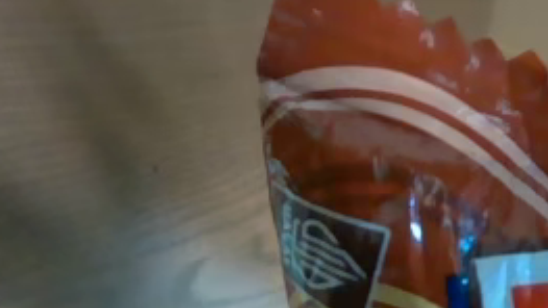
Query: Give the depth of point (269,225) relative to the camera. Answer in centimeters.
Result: That's 49.5 centimeters.
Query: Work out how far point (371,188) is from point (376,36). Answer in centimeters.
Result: It's about 1.4 centimeters.
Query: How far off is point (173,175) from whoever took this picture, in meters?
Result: Approximately 0.397 meters.
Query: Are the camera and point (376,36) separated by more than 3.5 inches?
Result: no
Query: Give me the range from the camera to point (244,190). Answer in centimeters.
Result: Maybe 45.6 centimeters.
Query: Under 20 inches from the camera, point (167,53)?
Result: yes
